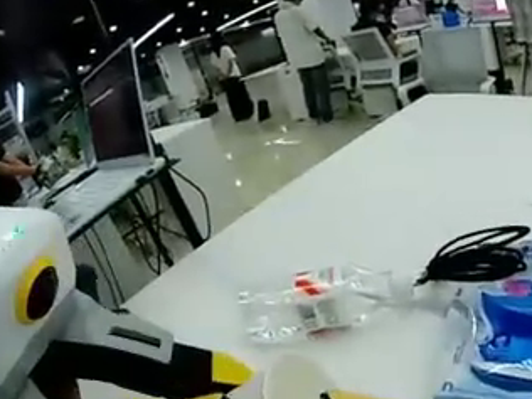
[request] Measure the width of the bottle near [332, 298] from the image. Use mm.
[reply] 58 mm or so.
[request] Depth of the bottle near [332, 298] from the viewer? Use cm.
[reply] 31.8 cm or so.
